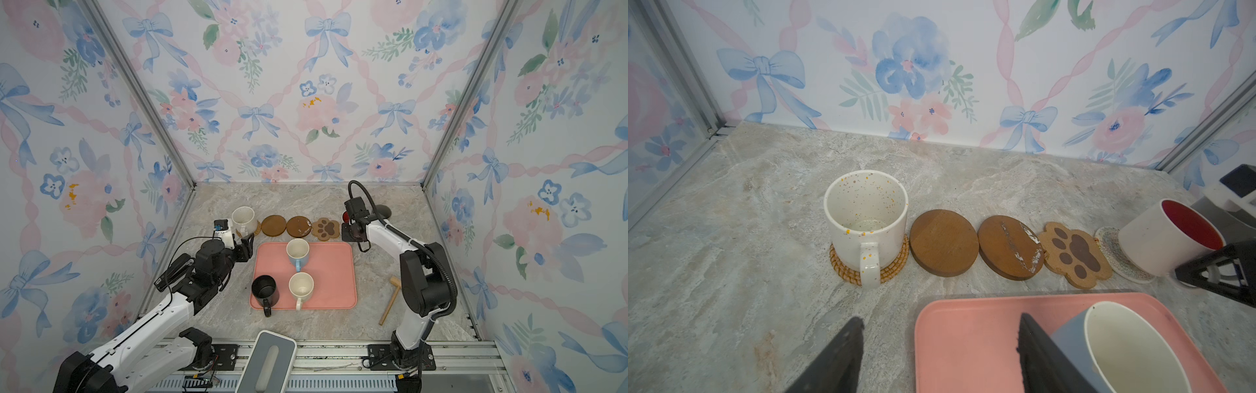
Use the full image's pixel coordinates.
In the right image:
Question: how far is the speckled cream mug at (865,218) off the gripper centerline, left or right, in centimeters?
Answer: Lining my fingers up with the speckled cream mug at (865,218) takes a sideways move of 10.4 cm left.

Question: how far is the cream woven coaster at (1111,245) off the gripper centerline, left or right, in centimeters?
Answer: Lining my fingers up with the cream woven coaster at (1111,245) takes a sideways move of 31.3 cm right.

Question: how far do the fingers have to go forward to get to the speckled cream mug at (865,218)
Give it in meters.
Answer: The gripper's remaining advance to be level with the speckled cream mug at (865,218) is 0.212 m.

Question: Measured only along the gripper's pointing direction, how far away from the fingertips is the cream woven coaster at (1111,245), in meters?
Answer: The fingertips would draw level with the cream woven coaster at (1111,245) after a forward move of 0.256 m.

